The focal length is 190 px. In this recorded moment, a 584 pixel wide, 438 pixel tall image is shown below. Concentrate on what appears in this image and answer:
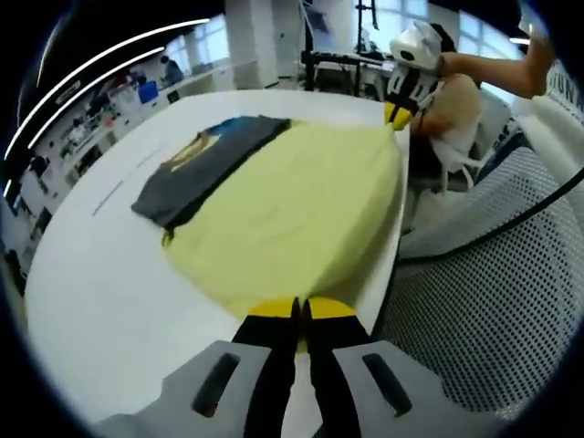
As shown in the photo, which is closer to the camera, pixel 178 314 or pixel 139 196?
pixel 178 314

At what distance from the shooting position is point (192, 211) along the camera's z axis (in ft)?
0.771

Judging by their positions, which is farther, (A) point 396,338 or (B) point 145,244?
(B) point 145,244

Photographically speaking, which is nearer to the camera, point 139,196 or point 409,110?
point 409,110

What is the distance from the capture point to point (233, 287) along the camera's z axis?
0.542ft

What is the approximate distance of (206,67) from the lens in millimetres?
3114

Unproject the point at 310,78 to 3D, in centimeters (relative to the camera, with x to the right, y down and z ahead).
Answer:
(4.7, -61.1, 71.3)

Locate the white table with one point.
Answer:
[100, 274]

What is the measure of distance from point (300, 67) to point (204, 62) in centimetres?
313.4

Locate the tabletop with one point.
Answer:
(114, 187)

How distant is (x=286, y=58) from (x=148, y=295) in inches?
201.39

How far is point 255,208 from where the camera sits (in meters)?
0.231

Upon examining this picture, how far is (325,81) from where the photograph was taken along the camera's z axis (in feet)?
5.763

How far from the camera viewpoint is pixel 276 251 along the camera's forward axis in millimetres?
185

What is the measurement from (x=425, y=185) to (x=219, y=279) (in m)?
1.000

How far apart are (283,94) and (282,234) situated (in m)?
0.579

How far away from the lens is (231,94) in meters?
0.670

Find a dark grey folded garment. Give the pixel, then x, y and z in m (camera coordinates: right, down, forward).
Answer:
(205, 165), at (-0.166, -0.087, 0.304)

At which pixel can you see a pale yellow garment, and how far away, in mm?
[292,219], 211 mm

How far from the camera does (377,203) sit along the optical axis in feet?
0.664

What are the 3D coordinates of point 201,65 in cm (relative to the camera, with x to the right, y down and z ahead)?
(-229.6, -347.3, 302.6)
